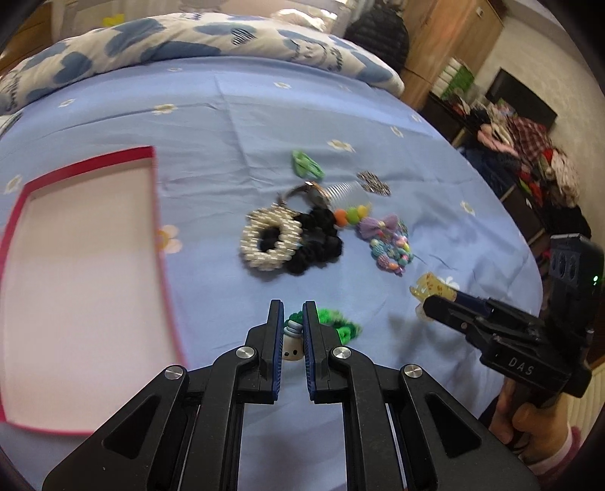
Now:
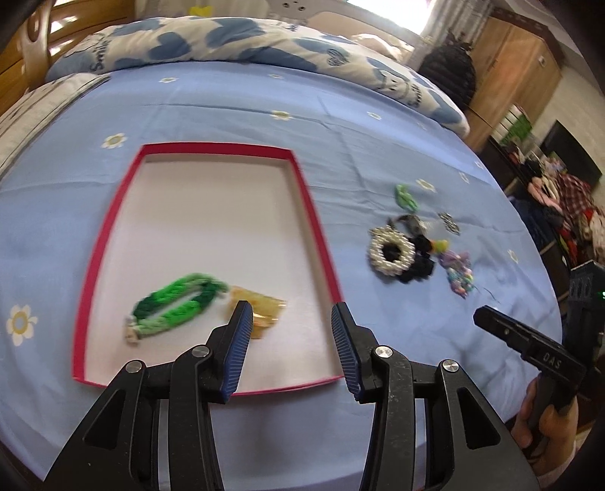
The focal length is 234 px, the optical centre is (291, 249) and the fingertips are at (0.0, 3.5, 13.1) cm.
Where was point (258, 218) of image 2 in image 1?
[112, 233]
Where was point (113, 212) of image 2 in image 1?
[1, 262]
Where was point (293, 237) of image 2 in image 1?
[143, 247]
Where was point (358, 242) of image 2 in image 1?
[229, 233]
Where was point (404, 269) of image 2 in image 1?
[283, 260]
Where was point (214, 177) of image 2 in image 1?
[80, 199]
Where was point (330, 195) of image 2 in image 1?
[200, 183]
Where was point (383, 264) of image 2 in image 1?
[254, 258]
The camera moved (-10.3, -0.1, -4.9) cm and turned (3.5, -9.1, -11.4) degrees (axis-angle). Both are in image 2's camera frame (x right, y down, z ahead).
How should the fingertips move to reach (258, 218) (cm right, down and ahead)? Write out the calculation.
Same point in image 1: (112, 233)
Lens distortion: too large to triangulate
Depth ≈ 25.3 cm
Right of the camera = (x − centre x) × depth ÷ focal length = (258 − 291) × 25.3 ÷ 234 = -3.6 cm
Down from the camera = (y − centre y) × depth ÷ focal length = (218 − 249) × 25.3 ÷ 234 = -3.4 cm
From the fingertips = (right, down, depth) − fingertips = (-3.6, -3.4, 25.3) − (0.0, 3.5, 13.1) = (-3.6, -6.9, 12.2) cm
Would the fingertips close on that exact spot? no
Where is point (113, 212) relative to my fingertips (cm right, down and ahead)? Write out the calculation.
Same point in image 1: (1, 262)
Lens distortion: too large to triangulate
Depth ≈ 18.3 cm
Right of the camera ≈ -17.9 cm
Down from the camera ≈ -3.7 cm
From the fingertips = (right, down, depth) − fingertips = (-17.9, -3.7, 18.3) − (0.0, 3.5, 13.1) = (-17.9, -7.2, 5.2) cm
Would the fingertips close on that exact spot? no
